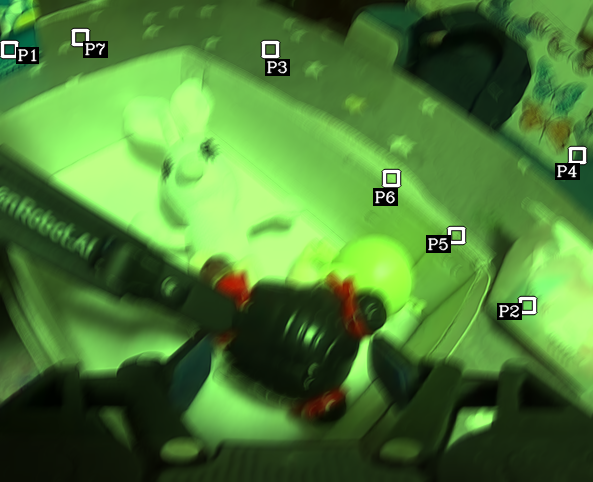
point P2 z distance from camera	21.6 cm
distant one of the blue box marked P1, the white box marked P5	the blue box
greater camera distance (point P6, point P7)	point P7
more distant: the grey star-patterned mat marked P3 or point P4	point P4
